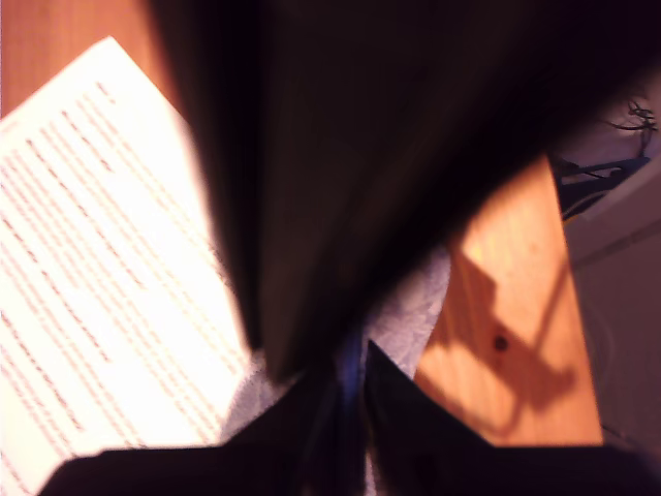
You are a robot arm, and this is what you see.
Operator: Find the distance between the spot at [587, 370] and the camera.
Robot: 19.4cm
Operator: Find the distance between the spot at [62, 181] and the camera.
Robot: 21.4cm
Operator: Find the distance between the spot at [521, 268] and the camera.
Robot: 20.1cm
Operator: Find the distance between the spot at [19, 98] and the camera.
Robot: 22.1cm
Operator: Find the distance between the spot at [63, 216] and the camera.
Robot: 21.2cm
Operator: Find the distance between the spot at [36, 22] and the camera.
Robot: 22.7cm
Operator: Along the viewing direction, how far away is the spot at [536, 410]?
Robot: 19.3cm
